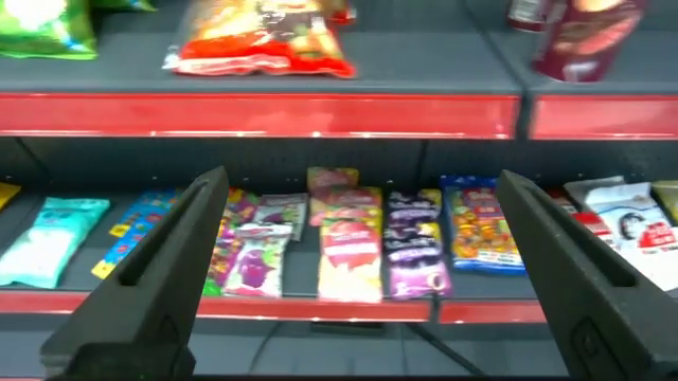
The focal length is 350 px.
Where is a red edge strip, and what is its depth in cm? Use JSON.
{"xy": [180, 115], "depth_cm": 32.9}
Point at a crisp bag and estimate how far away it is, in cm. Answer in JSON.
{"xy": [244, 36], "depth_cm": 33.1}
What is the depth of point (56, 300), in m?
0.671
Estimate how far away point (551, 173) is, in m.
0.783
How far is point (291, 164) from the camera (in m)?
0.772
